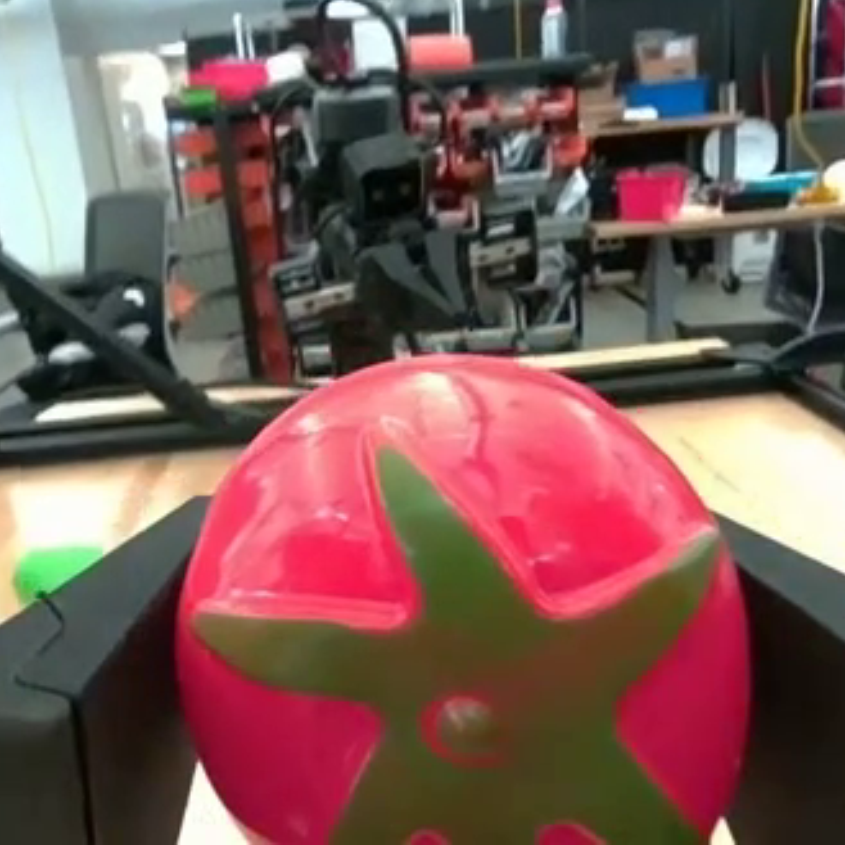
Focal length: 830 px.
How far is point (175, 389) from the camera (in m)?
0.731
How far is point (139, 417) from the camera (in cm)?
77.3
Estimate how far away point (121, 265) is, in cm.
225.5
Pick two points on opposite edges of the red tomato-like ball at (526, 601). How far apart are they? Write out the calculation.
Real size ≈ 4.9 cm
Edges: (183, 601), (743, 601)
Size in pixels = 743 - 183 = 560 px
